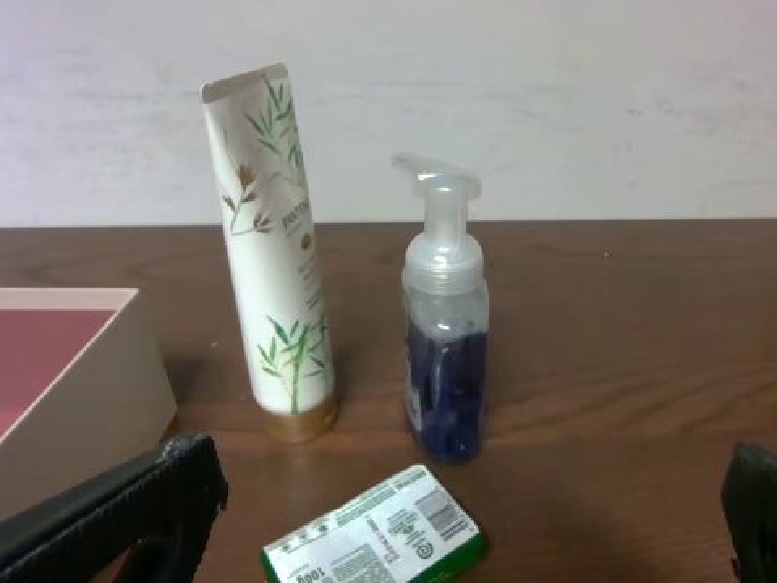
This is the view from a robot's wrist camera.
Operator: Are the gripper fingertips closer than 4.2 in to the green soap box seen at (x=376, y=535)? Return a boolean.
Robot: false
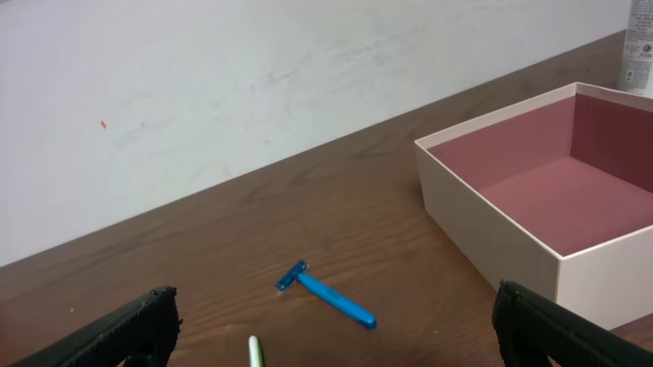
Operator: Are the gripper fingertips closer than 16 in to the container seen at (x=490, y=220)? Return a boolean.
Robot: true
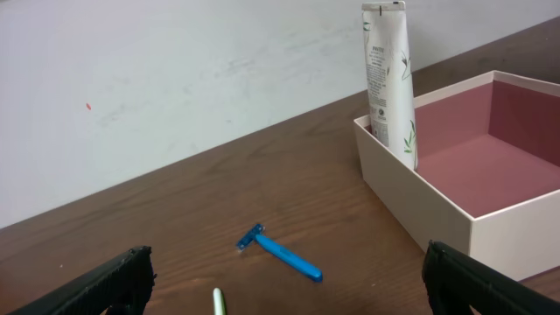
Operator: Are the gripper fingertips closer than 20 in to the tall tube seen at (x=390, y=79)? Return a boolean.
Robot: true
